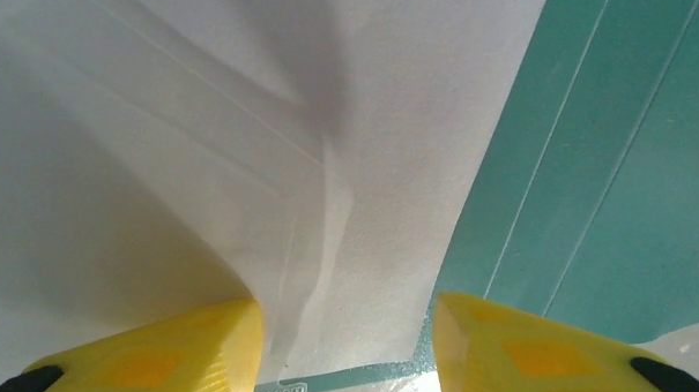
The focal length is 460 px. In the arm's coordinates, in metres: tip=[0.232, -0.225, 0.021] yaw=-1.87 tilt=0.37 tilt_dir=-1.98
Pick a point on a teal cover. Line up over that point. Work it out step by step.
Teal cover: at (613, 101)
Where the gripper would land: (337, 304)
Error right in the image ≈ 0.063 m
Error up in the image ≈ 0.037 m
Image right, in the arm's axes = (cos(yaw), sin(yaw)) = (cos(-1.87), sin(-1.87)) = (-0.295, -0.956)
Image up, in the arm's axes = (-sin(yaw), cos(yaw)) = (0.956, -0.295)
Move = error right * image right + error up * image up = 0.063 * (-0.295, -0.956) + 0.037 * (0.956, -0.295) = (0.017, -0.071) m
Goal = tip + move = (0.232, -0.225) + (0.017, -0.071) = (0.249, -0.296) m
Length of the move = sqrt(0.017^2 + (-0.071)^2) = 0.073 m
Lined up to begin with (within 0.02 m)? 0.073 >= 0.02, so no
